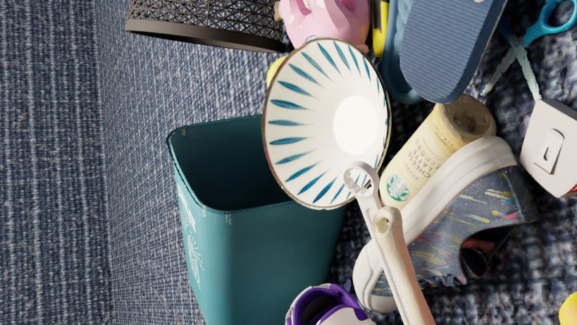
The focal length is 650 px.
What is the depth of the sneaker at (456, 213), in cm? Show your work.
Edges: (514, 156), (365, 308)
Actual span across the line of sight ≈ 18.5 cm
Apparent span = √((514 - 365)² + (308 - 156)²) = 213 px
Depth = focal length · actual span / apparent span = 650 · 18.5 / 213 = 56.5 cm
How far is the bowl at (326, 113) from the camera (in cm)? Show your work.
Edges: (326, 37), (326, 210)
Actual span across the line of sight ≈ 18.3 cm
Apparent span = 210 - 37 = 173 px
Depth = focal length · actual span / apparent span = 650 · 18.3 / 173 = 68.8 cm
